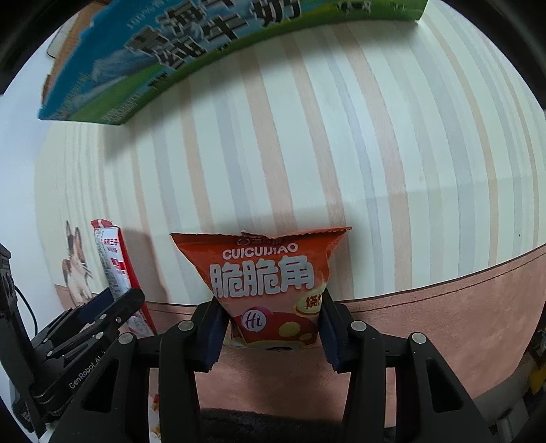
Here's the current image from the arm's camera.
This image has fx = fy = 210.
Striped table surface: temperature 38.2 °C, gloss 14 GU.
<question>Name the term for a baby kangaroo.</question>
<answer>A joey.</answer>
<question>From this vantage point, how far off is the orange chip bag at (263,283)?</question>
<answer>About 3.6in.</answer>
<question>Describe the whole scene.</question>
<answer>A wide-angle view looks down on a table with a pale striped surface and a brownish-pink border. Black gripper parts reach in from the bottom around an orange packet, with a slim red and white packet to the left. A colorful box with a blue and green side lies along the top.</answer>
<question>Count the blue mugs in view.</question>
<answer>None are in view.</answer>
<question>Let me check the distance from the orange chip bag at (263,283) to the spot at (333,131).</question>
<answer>About 3.3in.</answer>
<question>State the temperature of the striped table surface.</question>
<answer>The striped table surface is at 38.2 °C.</answer>
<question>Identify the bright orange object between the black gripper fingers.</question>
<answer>It is a snack bag with large white Chinese characters on it.</answer>
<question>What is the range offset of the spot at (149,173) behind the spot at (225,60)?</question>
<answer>About 1.2in.</answer>
